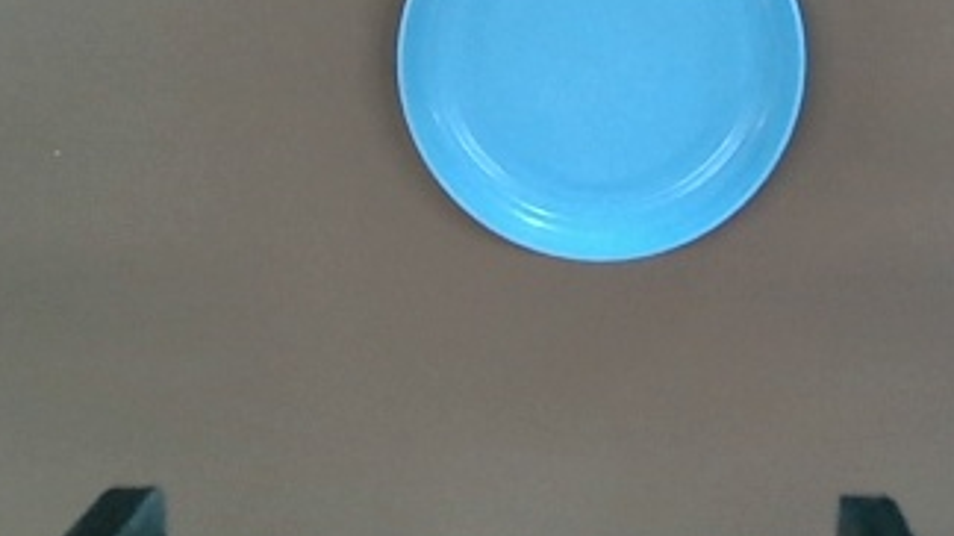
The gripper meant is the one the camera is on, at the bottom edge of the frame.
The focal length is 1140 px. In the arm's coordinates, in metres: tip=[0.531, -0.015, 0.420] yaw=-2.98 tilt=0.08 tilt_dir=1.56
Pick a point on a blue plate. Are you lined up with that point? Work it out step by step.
Blue plate: at (602, 22)
Going straight down, the gripper lands at: (569, 63)
Gap right in the image ≈ 0.017 m
Gap up in the image ≈ 0.021 m
Image right, in the arm's axes = (cos(yaw), sin(yaw)) = (cos(-2.98), sin(-2.98)) = (-0.987, -0.161)
Image up, in the arm's axes = (-sin(yaw), cos(yaw)) = (0.161, -0.987)
Move = gap right · image right + gap up · image up = 0.017 · (-0.987, -0.161) + 0.021 · (0.161, -0.987) = (-0.013, -0.023) m
Goal = tip + move = (0.531, -0.015) + (-0.013, -0.023) = (0.518, -0.038) m
Distance to move = √((-0.013)² + (-0.023)²) = 0.026 m
Lined up (within 0.02 m)? 0.026 ≥ 0.02, so no
